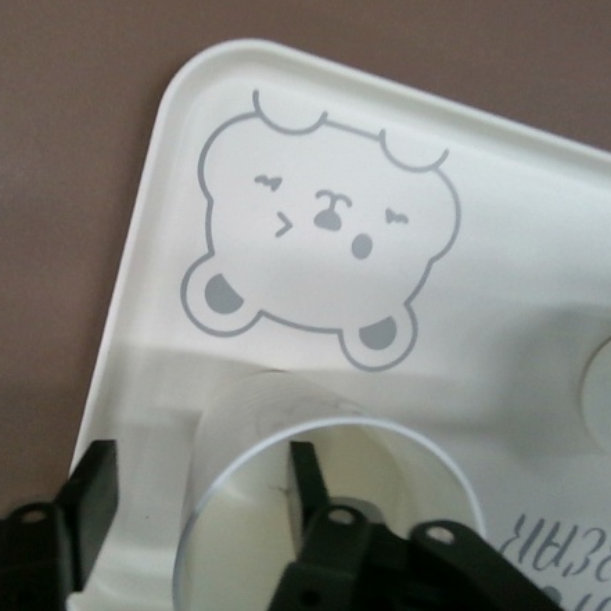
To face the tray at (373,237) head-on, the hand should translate 0.063 meters right and 0.076 meters up.
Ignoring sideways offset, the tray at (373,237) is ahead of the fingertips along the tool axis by 0.047 meters.
